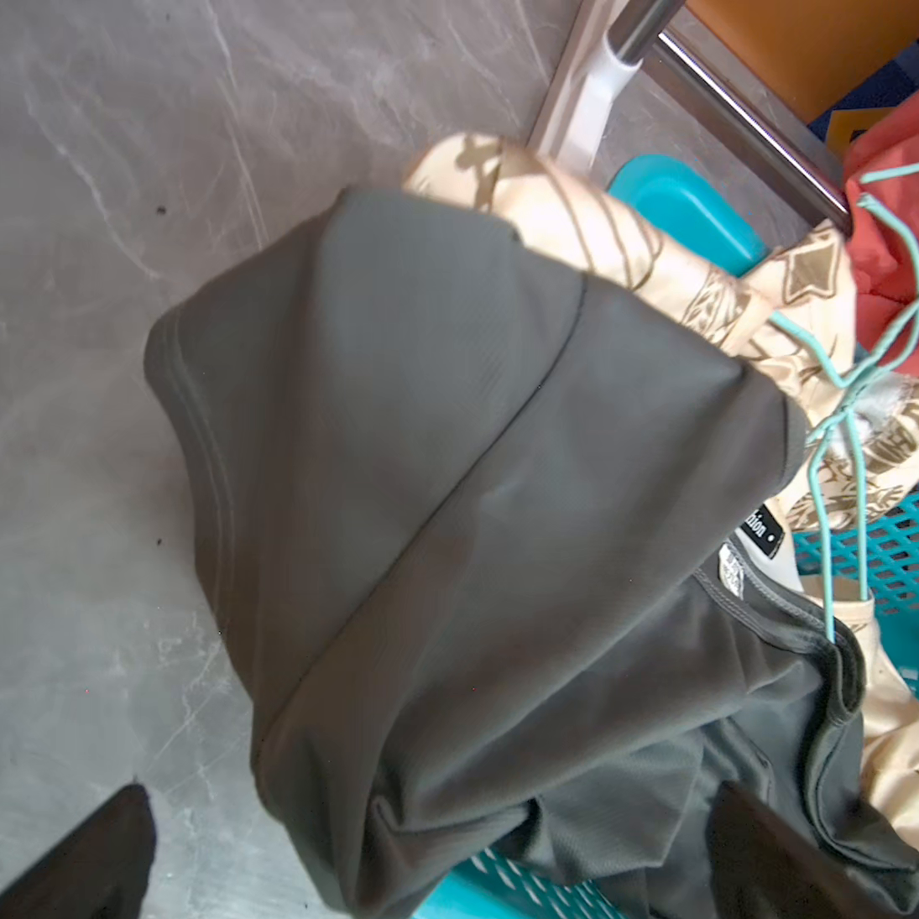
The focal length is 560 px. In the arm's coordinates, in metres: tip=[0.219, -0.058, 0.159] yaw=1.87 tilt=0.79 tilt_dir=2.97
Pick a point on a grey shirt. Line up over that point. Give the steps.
Grey shirt: pixel (434, 488)
Spot straight below the gripper: (280, 706)
Offset right in the image ~ 0.010 m
Offset up in the image ~ 0.059 m
Image right, in the arm's axes = (cos(yaw), sin(yaw)) = (cos(1.87), sin(1.87)) = (-0.295, 0.956)
Image up, in the arm's axes = (-sin(yaw), cos(yaw)) = (-0.956, -0.295)
Move = offset right * image right + offset up * image up = 0.010 * (-0.295, 0.956) + 0.059 * (-0.956, -0.295) = (-0.059, -0.008) m
Target = tip + move = (0.219, -0.058) + (-0.059, -0.008) = (0.160, -0.066) m
Distance to move = sqrt((-0.059)**2 + (-0.008)**2) = 0.060 m
Lined up already (within 0.02 m)? 0.060 >= 0.02, so no
